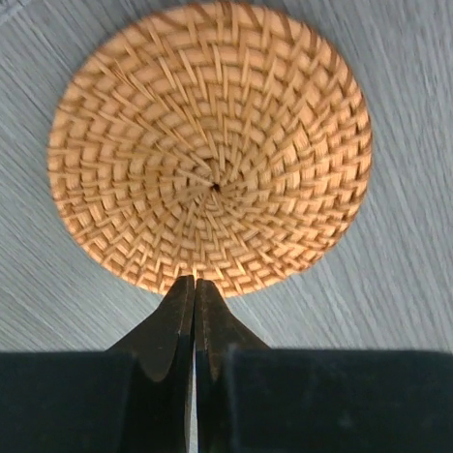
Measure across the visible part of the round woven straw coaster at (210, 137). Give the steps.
True size ≈ 10.2 cm
Opposite edges: (48, 149), (370, 149)
Size in pixels = 370 - 48 = 322 px
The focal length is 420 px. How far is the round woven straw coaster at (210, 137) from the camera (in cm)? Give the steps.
Depth = focal length × true size / size in pixels = 420 × 10.2 / 322 = 13.3 cm
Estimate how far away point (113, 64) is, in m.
0.115
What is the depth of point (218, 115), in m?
0.125
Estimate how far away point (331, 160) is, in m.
0.136
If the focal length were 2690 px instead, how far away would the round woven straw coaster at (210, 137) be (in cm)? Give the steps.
Depth = focal length × true size / size in pixels = 2690 × 10.2 / 322 = 85.2 cm
